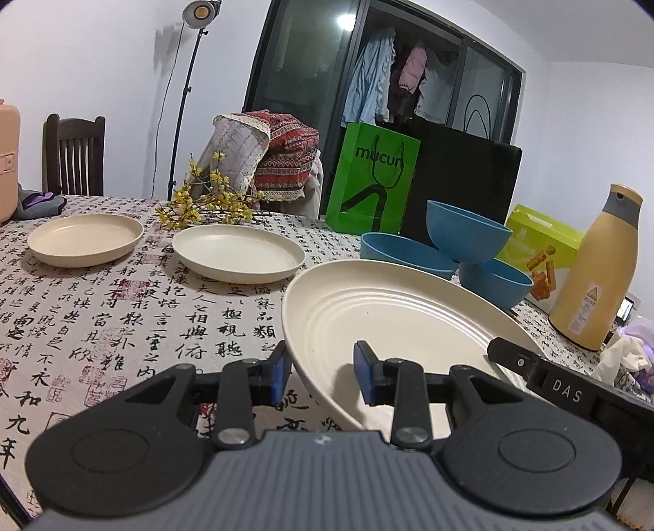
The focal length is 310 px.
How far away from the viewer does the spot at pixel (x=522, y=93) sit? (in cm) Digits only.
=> 216.2
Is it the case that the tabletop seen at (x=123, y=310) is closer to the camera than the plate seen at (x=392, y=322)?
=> Nope
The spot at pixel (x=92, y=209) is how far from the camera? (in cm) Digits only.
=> 53.0
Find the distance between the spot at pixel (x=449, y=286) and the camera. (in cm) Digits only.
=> 24.3
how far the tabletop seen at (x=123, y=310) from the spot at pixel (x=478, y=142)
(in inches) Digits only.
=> 31.3
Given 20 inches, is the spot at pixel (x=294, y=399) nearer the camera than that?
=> Yep
